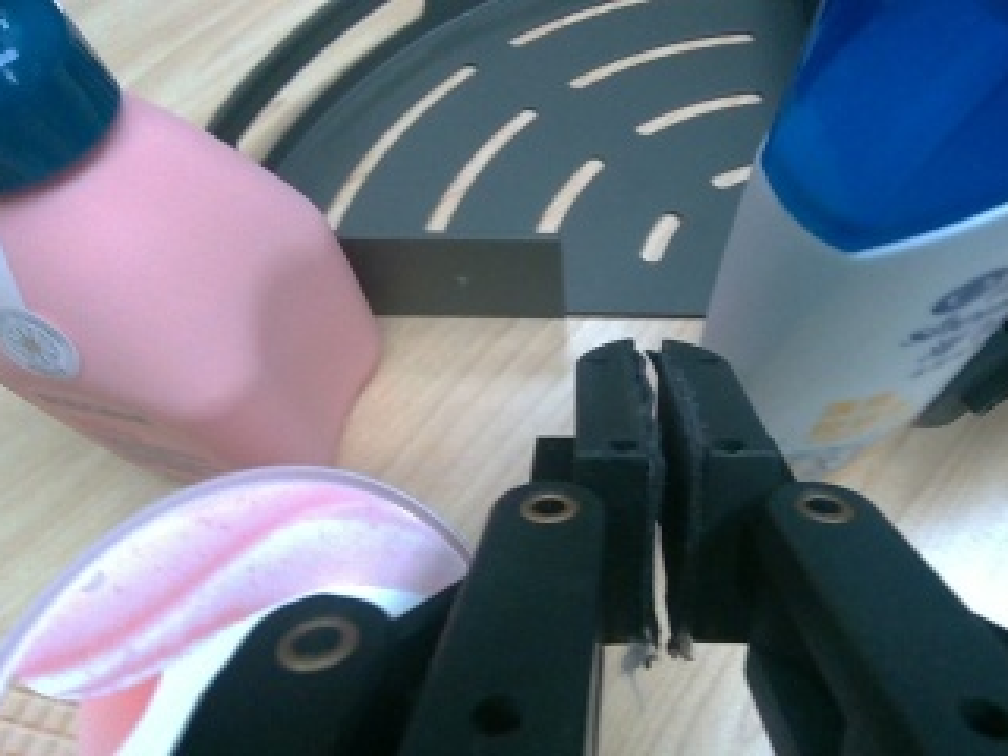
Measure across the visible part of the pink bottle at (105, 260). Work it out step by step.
Actual size ≈ 6.9 cm
Opposite edges: (9, 386), (203, 134)
Size in the image = sqrt((203 - 9)^2 + (386 - 134)^2) = 318 px
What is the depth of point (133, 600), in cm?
12.5
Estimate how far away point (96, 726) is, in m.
0.12
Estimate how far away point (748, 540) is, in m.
0.08
